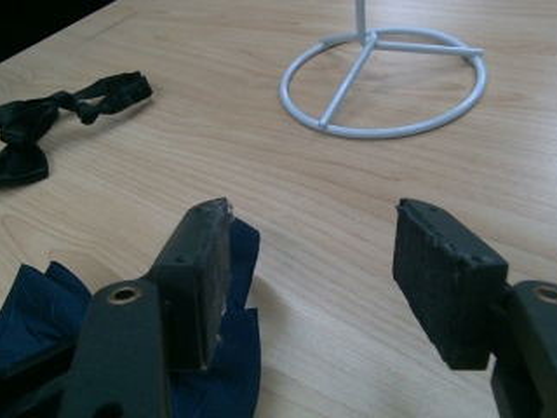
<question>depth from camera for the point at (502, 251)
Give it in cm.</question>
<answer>15.9 cm</answer>
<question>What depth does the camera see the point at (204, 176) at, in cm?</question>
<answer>22.9 cm</answer>
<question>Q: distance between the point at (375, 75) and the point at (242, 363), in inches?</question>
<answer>8.5 in</answer>
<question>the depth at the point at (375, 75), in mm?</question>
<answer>267 mm</answer>
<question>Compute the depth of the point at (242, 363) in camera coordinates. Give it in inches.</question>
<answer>5.1 in</answer>
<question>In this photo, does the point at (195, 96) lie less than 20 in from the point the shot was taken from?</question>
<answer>yes</answer>
